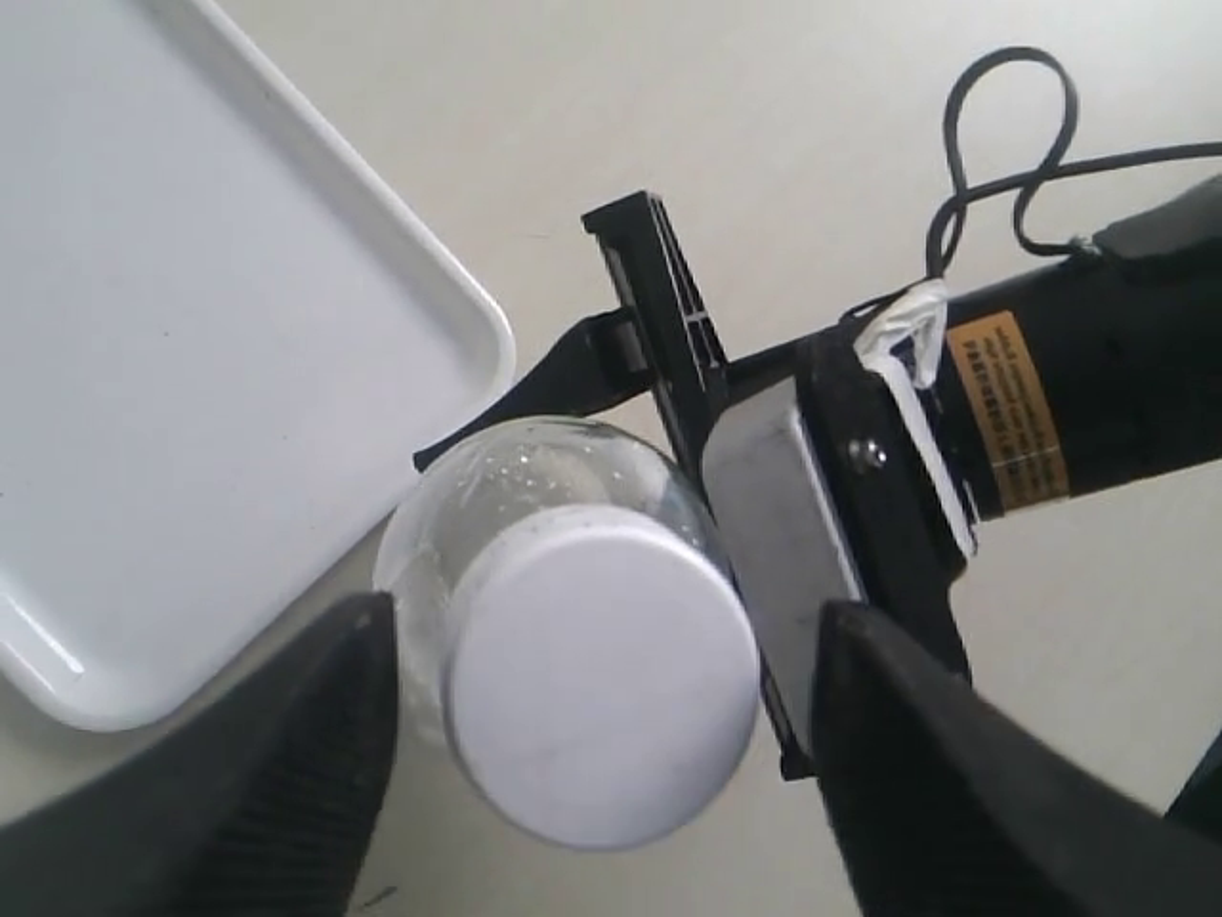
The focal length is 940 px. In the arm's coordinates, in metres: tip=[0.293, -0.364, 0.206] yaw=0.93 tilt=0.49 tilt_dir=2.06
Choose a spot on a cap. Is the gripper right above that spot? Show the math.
Cap: pixel (600, 679)
Where the gripper would land: (620, 667)
Offset right in the image ≈ -0.003 m
Offset up in the image ≈ -0.001 m
Image right, in the arm's axes = (cos(yaw), sin(yaw)) = (cos(0.93), sin(0.93)) = (0.598, 0.802)
Image up, in the arm's axes = (-sin(yaw), cos(yaw)) = (-0.802, 0.598)
Move = offset right × image right + offset up × image up = -0.003 × (0.598, 0.802) + (-0.001) × (-0.802, 0.598) = (-0.001, -0.003) m
Goal = tip + move = (0.293, -0.364) + (-0.001, -0.003) = (0.292, -0.367) m
Distance to move = √((-0.001)² + (-0.003)²) = 0.003 m
Lined up (within 0.02 m)? 0.003 < 0.02, so yes
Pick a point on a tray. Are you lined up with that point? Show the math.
Tray: pixel (191, 346)
Where the gripper would land: (620, 667)
Offset right in the image ≈ -0.097 m
Offset up in the image ≈ 0.073 m
Image right, in the arm's axes = (cos(yaw), sin(yaw)) = (cos(0.93), sin(0.93)) = (0.598, 0.802)
Image up, in the arm's axes = (-sin(yaw), cos(yaw)) = (-0.802, 0.598)
Move = offset right × image right + offset up × image up = -0.097 × (0.598, 0.802) + 0.073 × (-0.802, 0.598) = (-0.117, -0.034) m
Goal = tip + move = (0.293, -0.364) + (-0.117, -0.034) = (0.176, -0.398) m
Distance to move = √((-0.117)² + (-0.034)²) = 0.122 m
Lined up (within 0.02 m)? 0.122 ≥ 0.02, so no
